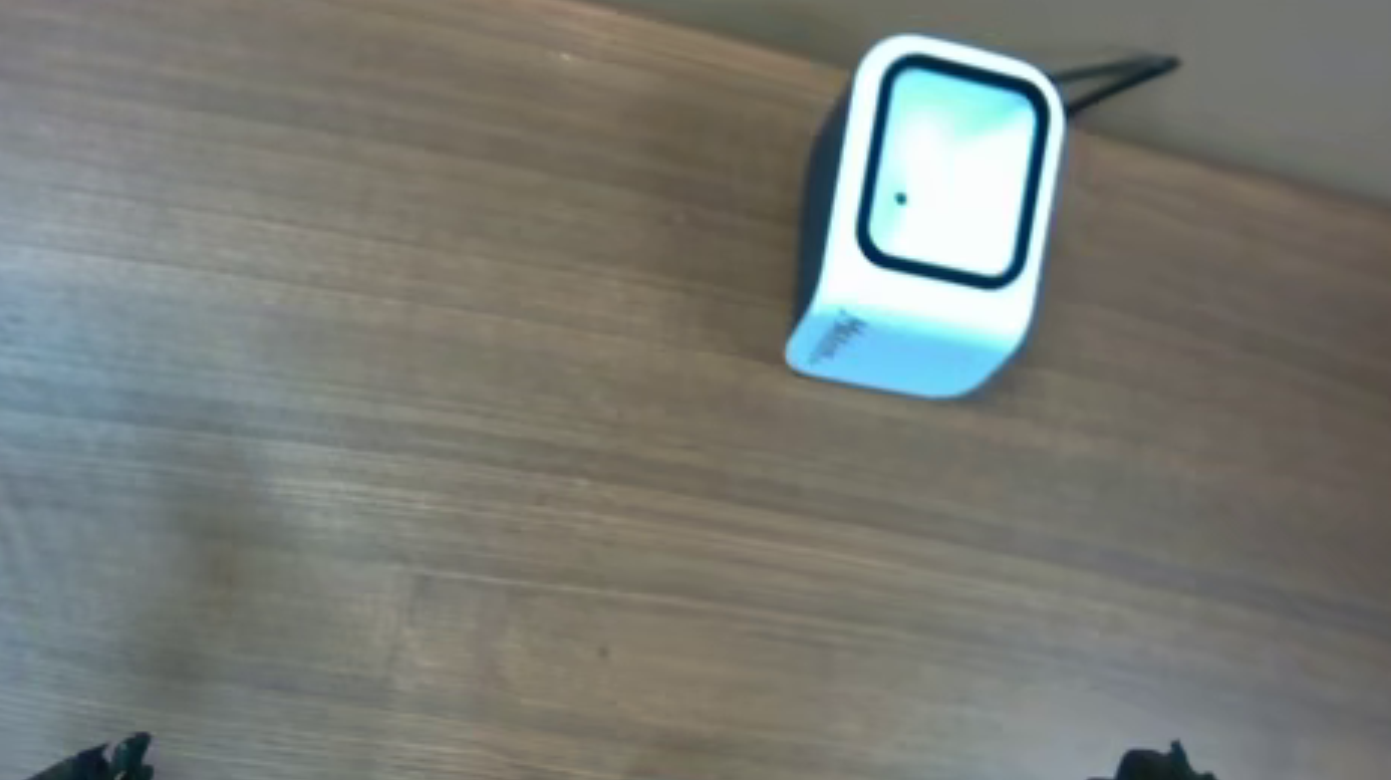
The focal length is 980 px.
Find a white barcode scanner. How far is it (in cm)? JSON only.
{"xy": [940, 140], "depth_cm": 37.8}
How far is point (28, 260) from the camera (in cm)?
38.1
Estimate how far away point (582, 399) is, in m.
0.408
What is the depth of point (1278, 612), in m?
0.441
